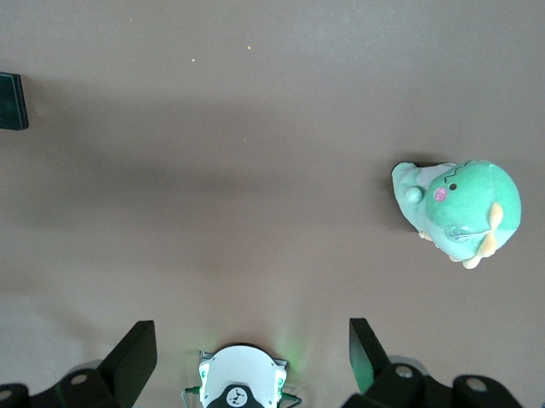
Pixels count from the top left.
For this photo, is point (x=505, y=384) or point (x=435, y=230) closer to the camera?
Point (x=435, y=230).
the depth at point (x=400, y=308) (m)? Round it.
0.64 meters.
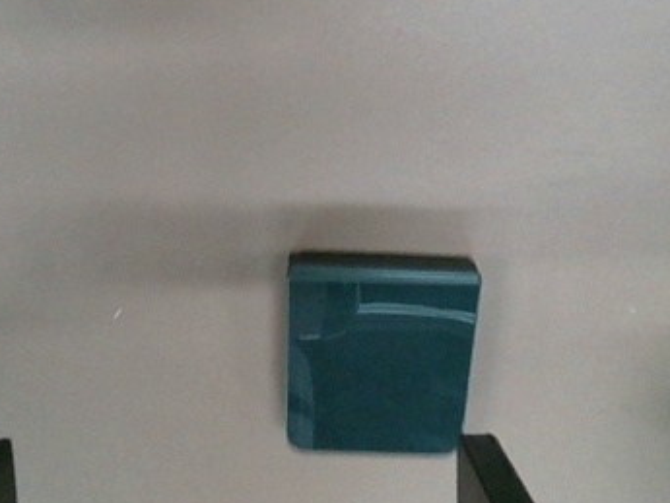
For this photo, is point (x=10, y=387) or point (x=581, y=24) closer to the camera?
Point (x=581, y=24).
the depth at point (x=404, y=156) (m)? Round it.
0.27 meters.
